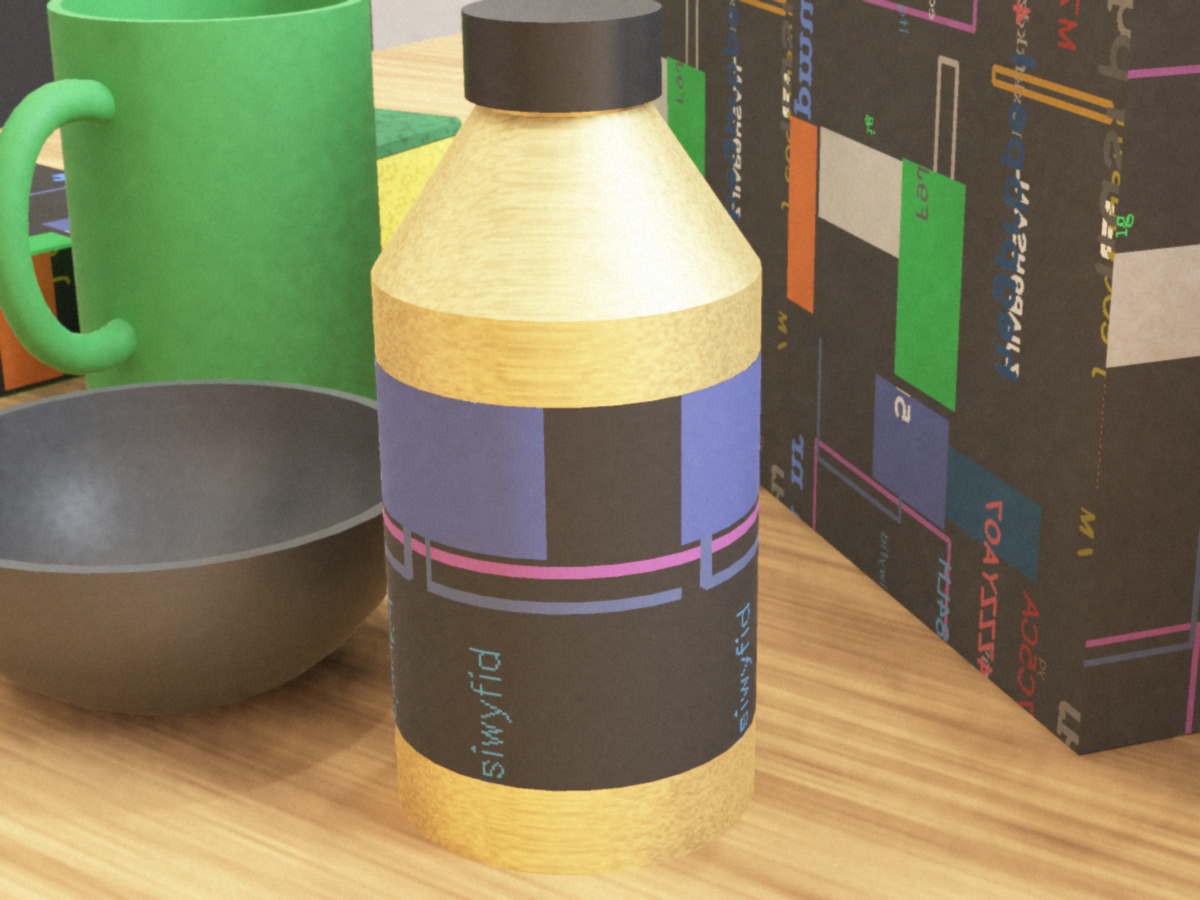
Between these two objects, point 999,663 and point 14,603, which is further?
point 999,663

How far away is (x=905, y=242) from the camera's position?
1.309ft

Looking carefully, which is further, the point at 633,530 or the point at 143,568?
the point at 143,568

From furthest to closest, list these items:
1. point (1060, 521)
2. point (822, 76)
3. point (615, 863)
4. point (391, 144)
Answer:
point (391, 144)
point (822, 76)
point (1060, 521)
point (615, 863)

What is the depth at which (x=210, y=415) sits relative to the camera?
434mm

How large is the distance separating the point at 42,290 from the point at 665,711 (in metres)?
0.293

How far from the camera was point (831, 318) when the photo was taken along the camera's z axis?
436 millimetres

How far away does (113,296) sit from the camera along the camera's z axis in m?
0.514

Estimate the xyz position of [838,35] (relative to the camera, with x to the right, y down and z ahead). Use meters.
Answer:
(0.048, -0.083, 0.416)

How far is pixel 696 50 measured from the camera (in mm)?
489

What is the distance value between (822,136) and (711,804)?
0.512 ft

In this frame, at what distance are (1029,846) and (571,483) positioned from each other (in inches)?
3.86

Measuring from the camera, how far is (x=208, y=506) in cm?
43.3

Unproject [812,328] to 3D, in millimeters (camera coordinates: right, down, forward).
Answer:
(45, -26, 445)

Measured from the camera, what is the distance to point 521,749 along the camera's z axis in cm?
32.1

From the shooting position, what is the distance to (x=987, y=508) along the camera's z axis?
1.250 ft

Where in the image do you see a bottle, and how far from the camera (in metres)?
(570,462), 0.304 metres

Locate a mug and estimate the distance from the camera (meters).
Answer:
(204, 192), 0.497 meters

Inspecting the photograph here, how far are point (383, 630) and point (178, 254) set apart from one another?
0.441 ft
